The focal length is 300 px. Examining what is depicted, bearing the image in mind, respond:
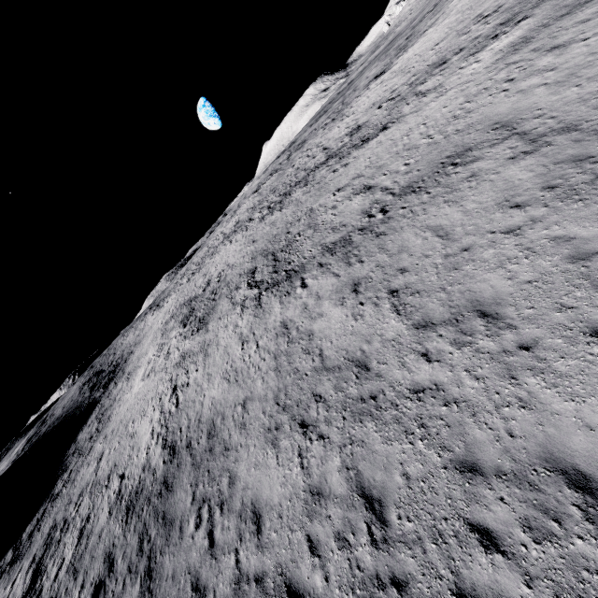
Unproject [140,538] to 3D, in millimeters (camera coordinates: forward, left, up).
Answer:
(12734, 6745, -10207)

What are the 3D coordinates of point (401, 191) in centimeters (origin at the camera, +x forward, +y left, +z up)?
(1541, -527, 556)

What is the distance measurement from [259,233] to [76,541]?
27.4 meters

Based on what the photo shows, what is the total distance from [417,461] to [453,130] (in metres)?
15.7

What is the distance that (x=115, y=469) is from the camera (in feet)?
64.6

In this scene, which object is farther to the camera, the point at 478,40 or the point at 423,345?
the point at 478,40

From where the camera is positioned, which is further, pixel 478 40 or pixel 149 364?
pixel 149 364

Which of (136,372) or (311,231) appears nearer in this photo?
(311,231)

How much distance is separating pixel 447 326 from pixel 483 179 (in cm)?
663

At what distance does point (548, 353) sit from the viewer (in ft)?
22.0

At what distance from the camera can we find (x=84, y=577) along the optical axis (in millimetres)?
13938

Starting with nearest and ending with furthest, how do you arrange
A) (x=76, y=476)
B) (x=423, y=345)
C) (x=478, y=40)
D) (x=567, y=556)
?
(x=567, y=556) → (x=423, y=345) → (x=478, y=40) → (x=76, y=476)

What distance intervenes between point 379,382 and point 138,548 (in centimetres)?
1238

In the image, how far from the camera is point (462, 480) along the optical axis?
638cm

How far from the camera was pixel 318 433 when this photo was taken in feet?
31.9

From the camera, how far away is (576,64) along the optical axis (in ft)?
38.1

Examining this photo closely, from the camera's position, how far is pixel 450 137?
15.0m

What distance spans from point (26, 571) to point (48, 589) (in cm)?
630

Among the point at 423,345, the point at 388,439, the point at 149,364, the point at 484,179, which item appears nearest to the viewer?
the point at 388,439

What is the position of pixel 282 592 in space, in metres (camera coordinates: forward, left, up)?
(7.43, 0.41, -7.31)

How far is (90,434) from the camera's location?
3391 centimetres

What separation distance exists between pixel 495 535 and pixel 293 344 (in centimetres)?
944

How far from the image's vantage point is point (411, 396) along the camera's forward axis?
8297mm
